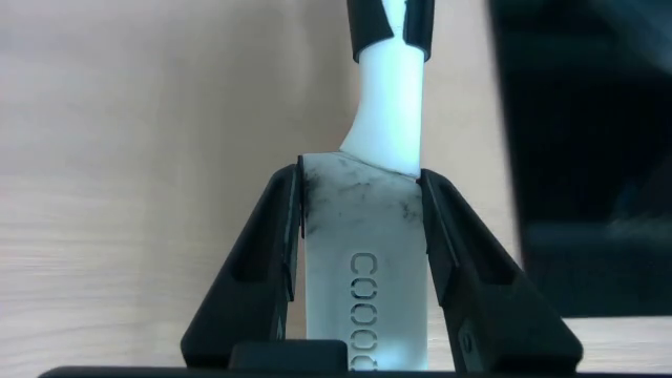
(1) Tell me the distance from the camera to the surface at <217, 84>. (Unit: m)
Solution: around 0.212m
(2) Is the surface at <537, 29> more remote from the camera than the surface at <622, 286>?
Solution: yes
(3) Which has more distance from the camera: the surface at <56, 80> or the surface at <371, 324>?
Solution: the surface at <56, 80>
